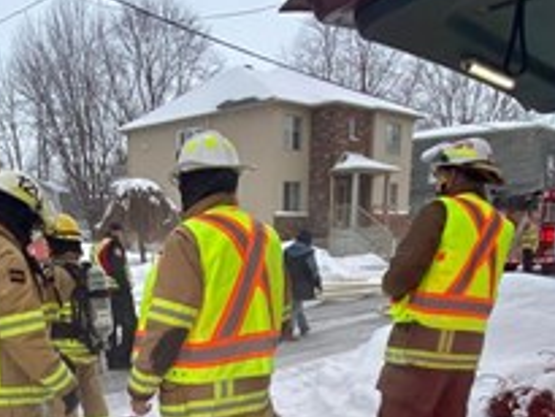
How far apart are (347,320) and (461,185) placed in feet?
27.0

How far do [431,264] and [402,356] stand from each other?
18.3 inches

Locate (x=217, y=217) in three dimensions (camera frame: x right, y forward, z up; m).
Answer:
(-0.25, 2.72, -0.05)

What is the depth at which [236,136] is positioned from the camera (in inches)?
1082

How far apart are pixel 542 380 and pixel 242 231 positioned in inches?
114

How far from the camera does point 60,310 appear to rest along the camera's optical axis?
14.7 feet

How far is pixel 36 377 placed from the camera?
289 cm

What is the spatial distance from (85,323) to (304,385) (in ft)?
8.42

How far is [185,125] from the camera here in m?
28.9

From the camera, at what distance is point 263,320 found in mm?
2743

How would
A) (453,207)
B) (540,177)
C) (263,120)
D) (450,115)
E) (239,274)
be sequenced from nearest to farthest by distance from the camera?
(239,274), (453,207), (263,120), (540,177), (450,115)

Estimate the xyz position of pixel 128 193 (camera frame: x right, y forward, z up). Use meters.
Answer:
(-5.31, 23.76, 0.45)

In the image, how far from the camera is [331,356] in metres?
8.13

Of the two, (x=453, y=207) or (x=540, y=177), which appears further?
(x=540, y=177)

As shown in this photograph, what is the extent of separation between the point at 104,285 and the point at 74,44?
35.0 m

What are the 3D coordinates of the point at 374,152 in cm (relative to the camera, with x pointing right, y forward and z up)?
(383, 2970, 211)

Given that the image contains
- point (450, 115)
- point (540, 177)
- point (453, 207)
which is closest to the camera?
point (453, 207)

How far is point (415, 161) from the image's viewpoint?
39.1m

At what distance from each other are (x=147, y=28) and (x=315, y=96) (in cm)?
1377

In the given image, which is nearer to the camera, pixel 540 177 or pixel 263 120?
pixel 263 120

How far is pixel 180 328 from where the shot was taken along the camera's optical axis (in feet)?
8.45

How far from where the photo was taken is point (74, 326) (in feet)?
15.1
